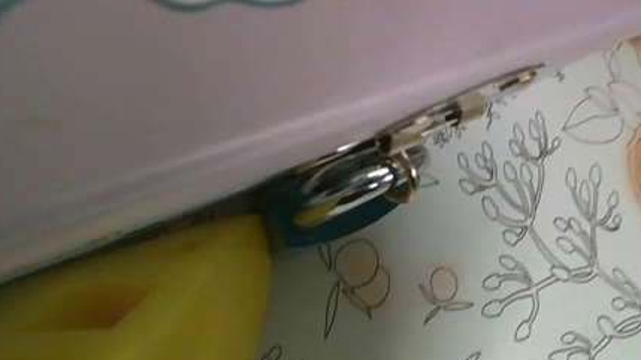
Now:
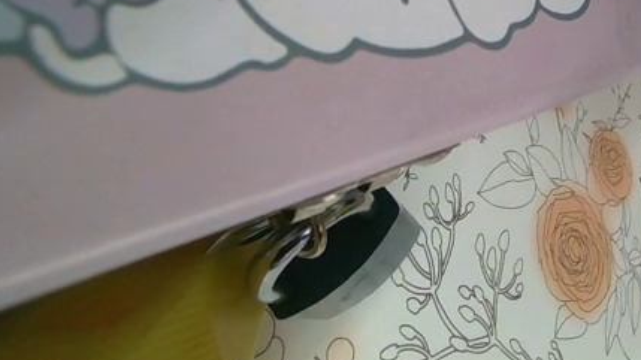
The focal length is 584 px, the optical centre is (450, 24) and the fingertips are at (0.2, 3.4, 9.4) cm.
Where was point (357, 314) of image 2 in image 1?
[456, 246]
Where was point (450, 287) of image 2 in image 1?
[545, 220]
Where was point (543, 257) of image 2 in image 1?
[638, 190]
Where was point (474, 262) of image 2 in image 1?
[567, 195]
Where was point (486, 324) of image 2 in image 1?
[586, 255]
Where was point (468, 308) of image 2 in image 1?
[566, 239]
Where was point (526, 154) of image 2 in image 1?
[608, 90]
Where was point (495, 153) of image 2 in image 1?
[576, 90]
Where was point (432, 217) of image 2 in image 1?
[519, 153]
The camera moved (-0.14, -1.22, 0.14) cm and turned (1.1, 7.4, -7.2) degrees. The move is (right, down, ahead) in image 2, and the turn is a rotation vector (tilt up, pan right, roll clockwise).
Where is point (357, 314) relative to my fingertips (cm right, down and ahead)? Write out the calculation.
Same point in image 1: (456, 246)
Lens distortion: small
Corrected for the turn = (456, 246) rotated by (-1.1, -7.4, 7.2) degrees = (351, 255)
Parallax in y = 255 - 314 = -59 px
Pixels from centre = 255 - 24 = 231 px
Depth = (focal length * move down - pixels from centre * move ahead) / parallax = (584 * (-1.22) - 231 * 0.14) / (-59) = (-712.48 - 32.34) / (-59) = -744.82 / (-59) = 12.6 cm
Right of the camera = (x - centre x) * depth / focal length = (357 - 450) * 12.6 / 584 = -2.0 cm
Down from the camera = (y - centre y) * depth / focal length = (314 - 24) * 12.6 / 584 = 6.3 cm
Offset = (right, down, depth) - fingertips = (-2.0, 6.3, 12.6) - (0.2, 3.4, 9.4) = (-2.2, 2.9, 3.2) cm
Between the fingers? no
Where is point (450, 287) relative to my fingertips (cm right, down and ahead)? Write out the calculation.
Same point in image 1: (545, 220)
Lens distortion: small
Corrected for the turn = (545, 220) rotated by (-1.1, -7.4, 7.2) degrees = (444, 236)
Parallax in y = 236 - 287 = -51 px
Pixels from centre = 236 - 24 = 212 px
Depth = (focal length * move down - pixels from centre * move ahead) / parallax = (584 * (-1.22) - 212 * 0.14) / (-51) = (-712.48 - 29.68) / (-51) = -742.16 / (-51) = 14.6 cm
Right of the camera = (x - centre x) * depth / focal length = (450 - 450) * 14.6 / 584 = 0.0 cm
Down from the camera = (y - centre y) * depth / focal length = (287 - 24) * 14.6 / 584 = 6.6 cm
Offset = (right, down, depth) - fingertips = (0.0, 6.6, 14.6) - (0.2, 3.4, 9.4) = (-0.2, 3.2, 5.2) cm
Between the fingers? no
